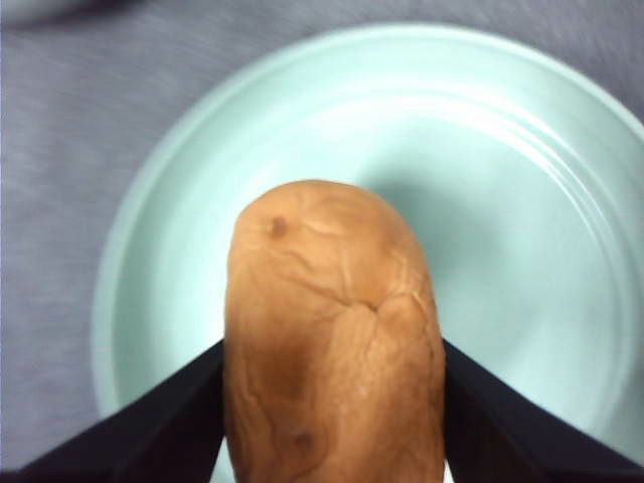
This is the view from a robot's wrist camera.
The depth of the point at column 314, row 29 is 19.4 centimetres.
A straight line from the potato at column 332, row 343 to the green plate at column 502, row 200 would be 10.2 centimetres long.
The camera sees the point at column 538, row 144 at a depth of 16.0 centimetres.
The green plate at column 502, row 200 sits 16.5 centimetres from the camera.
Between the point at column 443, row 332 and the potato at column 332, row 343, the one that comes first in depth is the potato at column 332, row 343.
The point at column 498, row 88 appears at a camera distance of 15.8 centimetres.
